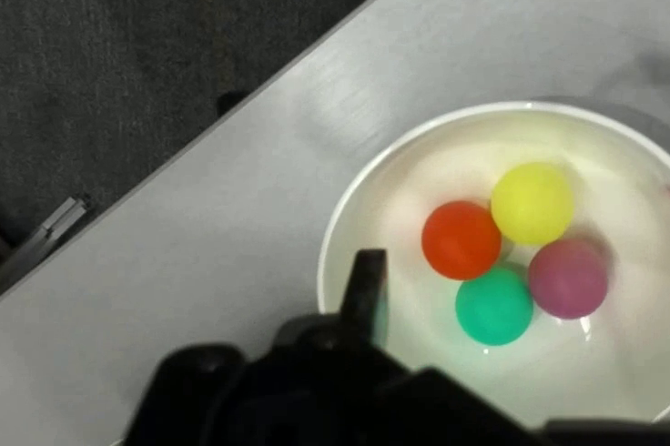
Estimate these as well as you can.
<question>Would a hand coming straight in from the left edge of the frame pass the red ball near column 462, row 235's horizontal position before reaching the purple ball near column 567, row 267's? Format: JSON</question>
<answer>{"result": "yes"}</answer>
<question>In the picture, if the red ball near column 462, row 235 slid a little to the right, would the sideways gap between the red ball near column 462, row 235 and the purple ball near column 567, row 267 widen? Format: JSON</question>
<answer>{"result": "no"}</answer>
<question>Where would the green ball near column 494, row 303 land, bottom or top, once the image is given a quarter-turn counterclockwise? Format: JSON</question>
<answer>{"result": "top"}</answer>
